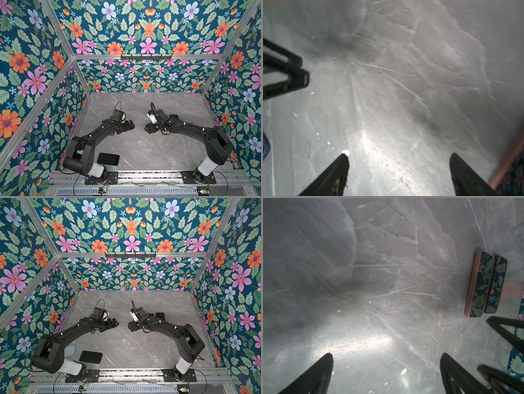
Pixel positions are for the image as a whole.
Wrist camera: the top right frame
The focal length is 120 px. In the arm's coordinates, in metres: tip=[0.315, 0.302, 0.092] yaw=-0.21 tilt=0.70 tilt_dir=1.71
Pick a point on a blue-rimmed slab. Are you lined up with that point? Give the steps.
Blue-rimmed slab: pixel (264, 145)
Spot straight below the gripper: (410, 139)
Offset right in the picture ~ -0.285 m
Offset up in the picture ~ -0.021 m
Picture right, in the arm's axes = (cos(yaw), sin(yaw)) = (cos(-0.21), sin(-0.21)) = (0.978, -0.208)
Picture up, in the arm's axes = (-sin(yaw), cos(yaw)) = (0.208, 0.978)
Move = offset right * picture right + offset up * picture up = -0.285 * (0.978, -0.208) + (-0.021) * (0.208, 0.978) = (-0.283, 0.039) m
Goal = tip + move = (0.315, 0.302) + (-0.283, 0.039) = (0.032, 0.341) m
Distance to move = sqrt((-0.283)**2 + 0.039**2) = 0.286 m
Lined up (within 0.02 m)? 0.286 >= 0.02, so no
